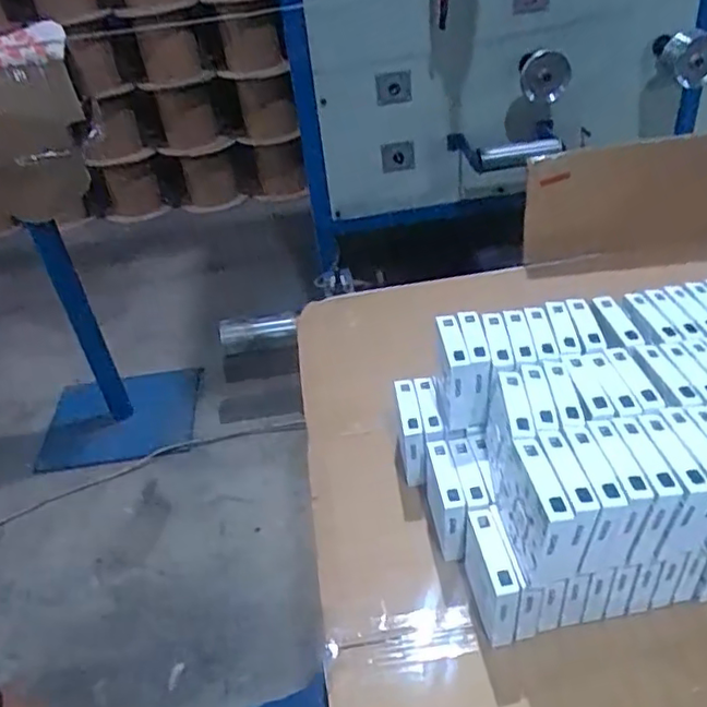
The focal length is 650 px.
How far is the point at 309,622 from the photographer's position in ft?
4.52

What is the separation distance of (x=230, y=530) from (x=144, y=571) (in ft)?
0.74

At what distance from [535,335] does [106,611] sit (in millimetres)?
1299

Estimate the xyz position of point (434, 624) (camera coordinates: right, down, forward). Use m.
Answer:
(0.076, 0.252, 0.603)

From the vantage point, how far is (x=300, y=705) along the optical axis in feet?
1.89

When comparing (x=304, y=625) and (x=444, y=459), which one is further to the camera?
(x=304, y=625)

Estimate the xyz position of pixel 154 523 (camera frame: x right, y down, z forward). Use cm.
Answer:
(-51.1, 43.5, 166.4)

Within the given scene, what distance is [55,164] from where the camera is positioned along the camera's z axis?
1.39 metres

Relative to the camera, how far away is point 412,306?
1.05 metres

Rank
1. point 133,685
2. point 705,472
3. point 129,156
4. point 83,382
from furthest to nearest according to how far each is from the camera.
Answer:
point 129,156 > point 83,382 > point 133,685 > point 705,472

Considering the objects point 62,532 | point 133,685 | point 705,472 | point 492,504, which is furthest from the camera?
point 62,532

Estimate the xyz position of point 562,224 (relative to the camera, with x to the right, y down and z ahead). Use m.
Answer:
(0.343, -0.212, 1.063)

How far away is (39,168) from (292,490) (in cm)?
94.3

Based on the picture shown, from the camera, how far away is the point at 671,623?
57.8 cm

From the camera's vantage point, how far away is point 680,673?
21.35 inches

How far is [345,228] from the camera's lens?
201.2 cm

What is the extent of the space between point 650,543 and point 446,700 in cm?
21.5

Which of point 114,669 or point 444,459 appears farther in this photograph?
point 114,669

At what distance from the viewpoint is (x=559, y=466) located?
52.1cm

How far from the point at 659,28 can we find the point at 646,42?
0.136ft

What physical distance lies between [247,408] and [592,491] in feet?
5.00

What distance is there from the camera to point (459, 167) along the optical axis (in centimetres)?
176.1

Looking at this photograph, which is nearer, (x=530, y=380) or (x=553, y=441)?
(x=553, y=441)
